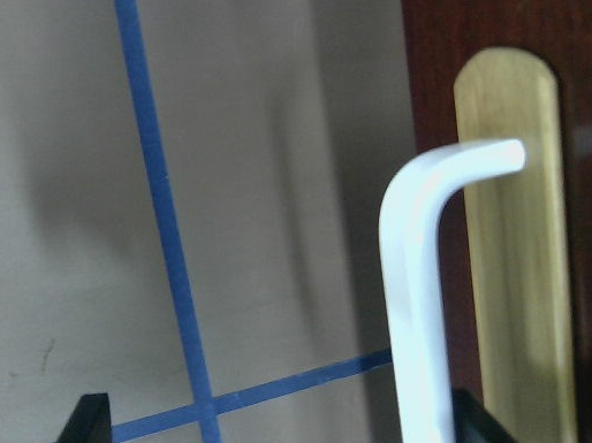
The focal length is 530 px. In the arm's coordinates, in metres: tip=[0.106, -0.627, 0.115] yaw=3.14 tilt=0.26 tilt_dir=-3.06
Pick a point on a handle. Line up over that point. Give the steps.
Handle: pixel (417, 195)
Going straight down, the gripper lands at: (195, 304)
Error right in the picture ≈ 0.031 m
Error up in the picture ≈ 0.062 m
Picture right, in the arm's axes = (cos(yaw), sin(yaw)) = (cos(3.14), sin(3.14)) = (-1.000, 0.002)
Picture up, in the arm's axes = (-sin(yaw), cos(yaw)) = (-0.002, -1.000)
Move = error right × picture right + error up × picture up = 0.031 × (-1.000, 0.002) + 0.062 × (-0.002, -1.000) = (-0.031, -0.062) m
Goal = tip + move = (0.106, -0.627) + (-0.031, -0.062) = (0.075, -0.689) m
Distance to move = √((-0.031)² + (-0.062)²) = 0.069 m
Lined up to begin with (within 0.02 m)? 0.069 ≥ 0.02, so no
